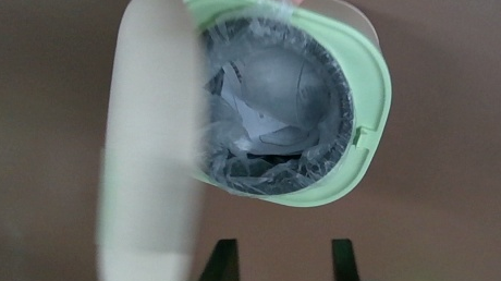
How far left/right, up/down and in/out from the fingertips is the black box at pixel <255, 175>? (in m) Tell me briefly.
I don't see a black box.
Based on this wrist cam shot, is the trash bin at pixel <277, 99> left of where the TCP is now?
yes
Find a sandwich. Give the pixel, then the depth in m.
There isn't a sandwich in this view.
